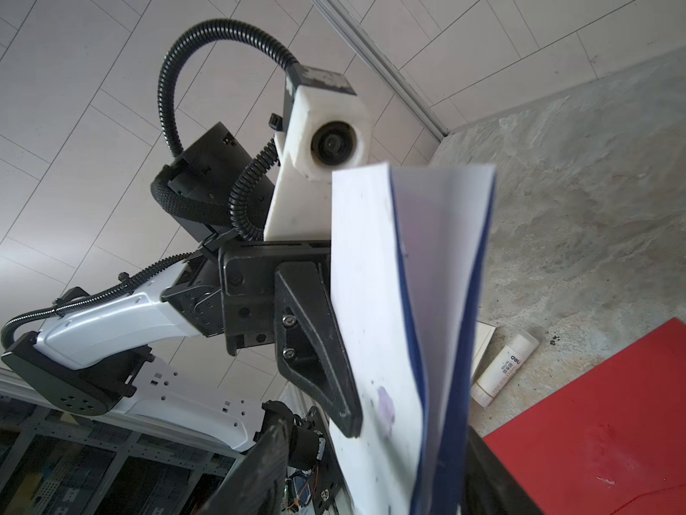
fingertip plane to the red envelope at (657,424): 94 millimeters.
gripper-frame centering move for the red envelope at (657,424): 239 millimeters right, 115 millimeters down.
